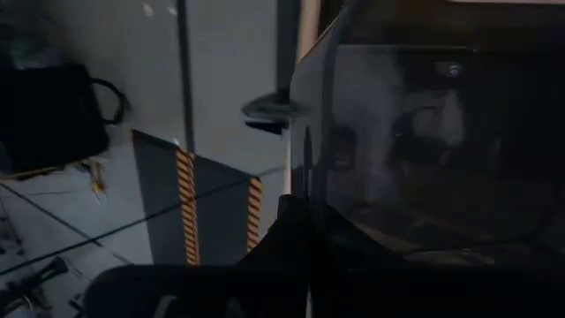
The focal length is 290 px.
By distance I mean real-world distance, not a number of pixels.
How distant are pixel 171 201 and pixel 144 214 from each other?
41.0 centimetres

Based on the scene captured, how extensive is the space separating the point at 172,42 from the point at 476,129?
156.5 centimetres

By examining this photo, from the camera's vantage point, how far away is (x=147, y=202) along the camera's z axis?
2.162 m

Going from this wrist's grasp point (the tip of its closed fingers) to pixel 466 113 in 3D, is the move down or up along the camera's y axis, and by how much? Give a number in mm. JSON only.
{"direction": "up", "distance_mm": 60}

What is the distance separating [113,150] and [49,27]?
0.893 metres

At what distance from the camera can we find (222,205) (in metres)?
1.798

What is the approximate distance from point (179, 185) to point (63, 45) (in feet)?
4.040

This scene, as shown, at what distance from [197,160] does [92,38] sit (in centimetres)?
99.8

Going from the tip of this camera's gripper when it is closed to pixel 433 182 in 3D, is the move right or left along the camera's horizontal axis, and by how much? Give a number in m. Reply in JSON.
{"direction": "right", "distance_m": 0.120}

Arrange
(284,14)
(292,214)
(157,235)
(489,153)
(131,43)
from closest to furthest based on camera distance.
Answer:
(292,214) < (489,153) < (284,14) < (131,43) < (157,235)

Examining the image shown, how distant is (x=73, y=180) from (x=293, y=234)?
10.366 ft

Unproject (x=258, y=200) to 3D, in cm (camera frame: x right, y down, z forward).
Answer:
(-15.1, 22.3, 164.1)

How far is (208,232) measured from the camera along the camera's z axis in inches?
78.05

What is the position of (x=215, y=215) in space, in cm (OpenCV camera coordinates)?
(-44.9, 34.7, 186.7)

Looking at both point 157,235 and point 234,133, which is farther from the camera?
point 157,235

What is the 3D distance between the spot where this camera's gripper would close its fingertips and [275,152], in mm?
1348

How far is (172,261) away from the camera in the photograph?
7.744 ft

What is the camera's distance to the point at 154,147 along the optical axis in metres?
1.878

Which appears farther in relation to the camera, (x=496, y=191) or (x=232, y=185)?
(x=232, y=185)

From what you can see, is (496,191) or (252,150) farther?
(252,150)

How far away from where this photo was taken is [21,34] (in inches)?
81.23

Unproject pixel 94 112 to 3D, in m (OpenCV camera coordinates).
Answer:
(-1.254, -0.324, 1.864)

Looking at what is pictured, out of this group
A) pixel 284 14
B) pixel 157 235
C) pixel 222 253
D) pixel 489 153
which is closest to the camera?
pixel 489 153

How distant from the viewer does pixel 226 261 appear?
2.010 metres

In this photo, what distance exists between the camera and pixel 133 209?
2294 millimetres

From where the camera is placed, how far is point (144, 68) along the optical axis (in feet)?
5.384

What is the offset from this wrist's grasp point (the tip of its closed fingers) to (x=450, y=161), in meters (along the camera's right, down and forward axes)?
(0.134, -0.020, 0.137)
